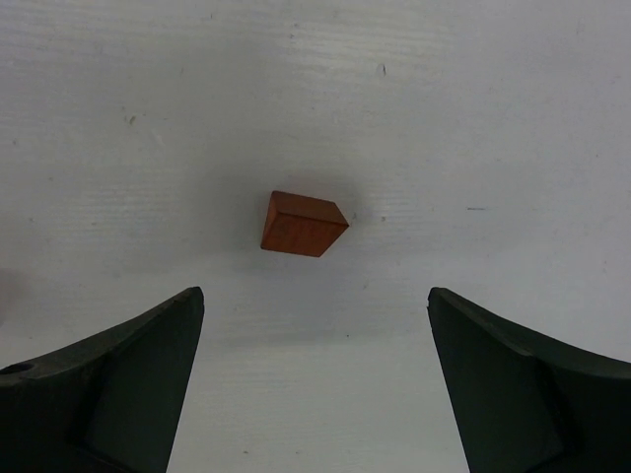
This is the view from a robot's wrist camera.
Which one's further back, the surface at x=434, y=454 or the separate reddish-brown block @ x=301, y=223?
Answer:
The surface at x=434, y=454
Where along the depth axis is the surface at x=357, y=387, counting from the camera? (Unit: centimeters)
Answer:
~22.6cm
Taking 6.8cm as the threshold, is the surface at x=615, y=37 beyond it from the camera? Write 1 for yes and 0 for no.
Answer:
1
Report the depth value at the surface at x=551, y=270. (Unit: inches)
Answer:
~8.4in
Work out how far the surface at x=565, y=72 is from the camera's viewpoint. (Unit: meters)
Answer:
~0.168m
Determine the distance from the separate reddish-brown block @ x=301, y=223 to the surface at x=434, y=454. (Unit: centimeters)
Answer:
~21.0cm
